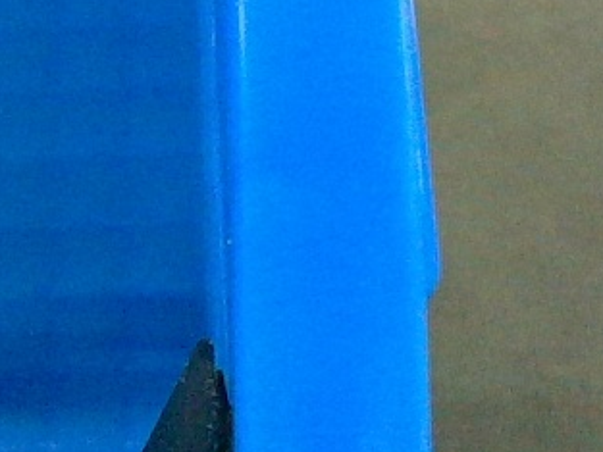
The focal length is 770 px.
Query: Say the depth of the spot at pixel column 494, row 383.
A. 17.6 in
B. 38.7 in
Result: A. 17.6 in
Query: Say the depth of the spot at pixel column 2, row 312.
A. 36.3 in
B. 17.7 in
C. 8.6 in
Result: C. 8.6 in
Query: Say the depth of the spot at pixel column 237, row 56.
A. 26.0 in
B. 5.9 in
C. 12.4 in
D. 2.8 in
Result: D. 2.8 in
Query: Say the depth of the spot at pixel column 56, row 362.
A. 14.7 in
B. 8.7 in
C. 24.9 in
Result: B. 8.7 in
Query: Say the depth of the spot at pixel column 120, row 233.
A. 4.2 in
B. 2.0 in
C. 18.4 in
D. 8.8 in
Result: D. 8.8 in
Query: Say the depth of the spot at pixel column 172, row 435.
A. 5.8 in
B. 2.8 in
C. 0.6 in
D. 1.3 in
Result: B. 2.8 in
